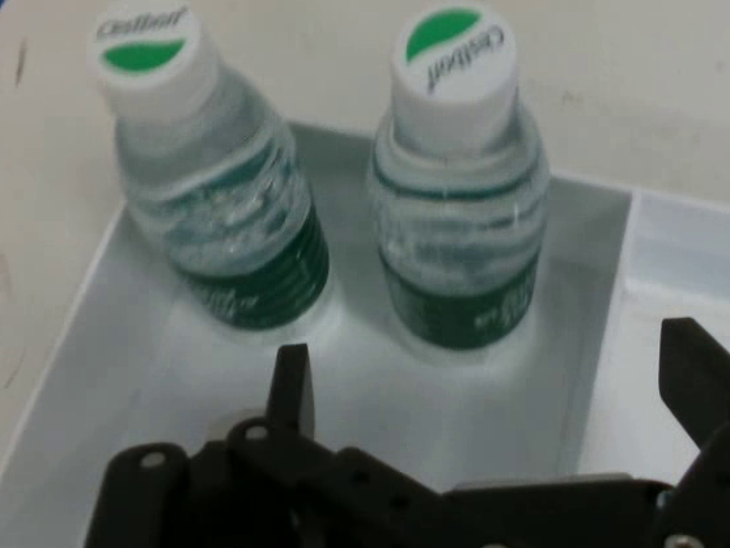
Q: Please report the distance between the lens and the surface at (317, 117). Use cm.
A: 42.3 centimetres.
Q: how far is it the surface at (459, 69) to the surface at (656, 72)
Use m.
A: 0.246 metres.
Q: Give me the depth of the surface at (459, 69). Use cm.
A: 20.6 centimetres.
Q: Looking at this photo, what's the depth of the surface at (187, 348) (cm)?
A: 37.7 centimetres.
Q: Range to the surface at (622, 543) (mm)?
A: 106 millimetres.
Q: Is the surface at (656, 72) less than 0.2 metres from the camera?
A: No.
